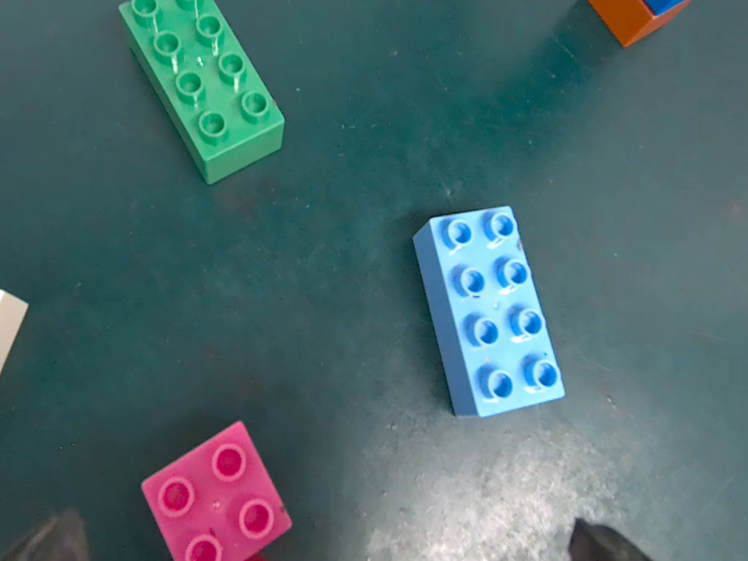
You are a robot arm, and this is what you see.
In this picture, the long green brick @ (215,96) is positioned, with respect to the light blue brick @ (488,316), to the left.
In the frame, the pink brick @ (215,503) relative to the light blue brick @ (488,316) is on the left.
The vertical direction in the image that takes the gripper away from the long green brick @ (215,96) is down.
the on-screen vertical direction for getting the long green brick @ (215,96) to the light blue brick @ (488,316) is down
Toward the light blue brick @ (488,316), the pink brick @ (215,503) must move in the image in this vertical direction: up.
